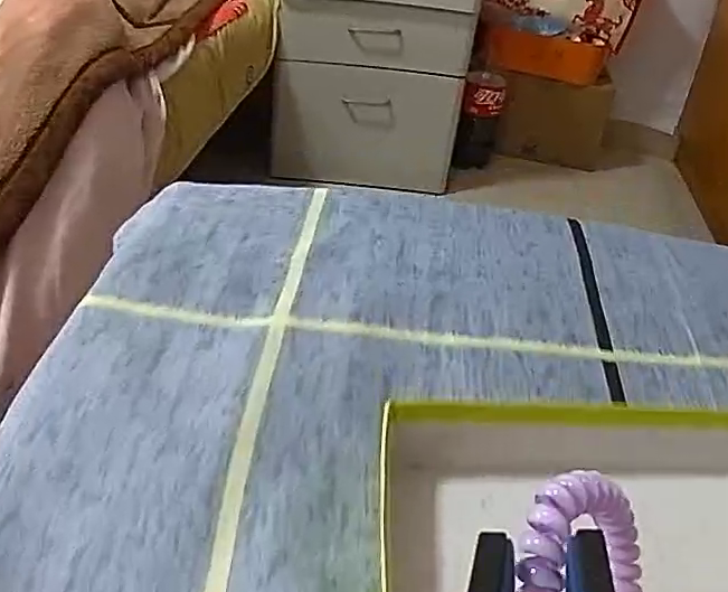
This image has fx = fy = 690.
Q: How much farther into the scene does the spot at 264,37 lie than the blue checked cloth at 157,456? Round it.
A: 0.98 m.
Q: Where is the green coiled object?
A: The coil is purple, by the gripper's jaws.
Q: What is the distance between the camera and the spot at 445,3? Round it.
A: 1.21 m.
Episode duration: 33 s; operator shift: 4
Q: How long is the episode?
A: 33 s
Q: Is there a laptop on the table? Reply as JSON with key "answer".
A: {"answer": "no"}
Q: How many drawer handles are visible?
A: Two handles
